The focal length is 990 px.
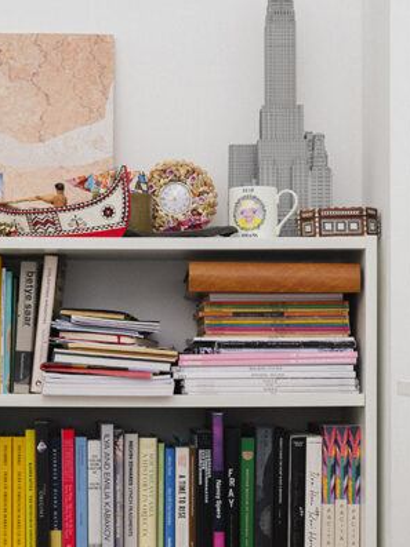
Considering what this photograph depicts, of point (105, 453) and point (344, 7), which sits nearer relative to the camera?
point (105, 453)

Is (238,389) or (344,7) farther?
(344,7)

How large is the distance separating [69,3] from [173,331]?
768 millimetres

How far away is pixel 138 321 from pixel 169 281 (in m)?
0.28

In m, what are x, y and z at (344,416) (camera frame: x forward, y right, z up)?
(2.18, 0.31, -0.31)

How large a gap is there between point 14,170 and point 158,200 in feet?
1.14

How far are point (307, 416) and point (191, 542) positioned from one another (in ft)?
1.41

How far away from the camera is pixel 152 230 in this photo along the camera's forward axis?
2077 mm

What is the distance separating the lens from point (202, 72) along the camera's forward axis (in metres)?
2.28

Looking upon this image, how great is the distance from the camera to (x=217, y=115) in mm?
2273

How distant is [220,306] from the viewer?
2009 millimetres

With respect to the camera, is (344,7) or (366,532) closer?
(366,532)

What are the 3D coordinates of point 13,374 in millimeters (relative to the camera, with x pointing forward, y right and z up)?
(1972, -385, -202)

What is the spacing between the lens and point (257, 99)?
229 cm

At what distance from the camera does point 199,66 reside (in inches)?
90.0

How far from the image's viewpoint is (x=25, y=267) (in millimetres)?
1997

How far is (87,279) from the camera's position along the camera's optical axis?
87.3 inches

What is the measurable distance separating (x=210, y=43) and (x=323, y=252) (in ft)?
1.83

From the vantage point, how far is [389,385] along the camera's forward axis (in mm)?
1961

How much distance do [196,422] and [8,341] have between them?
1.60 ft

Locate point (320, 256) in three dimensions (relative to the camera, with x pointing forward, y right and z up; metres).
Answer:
(2.15, 0.25, 0.03)
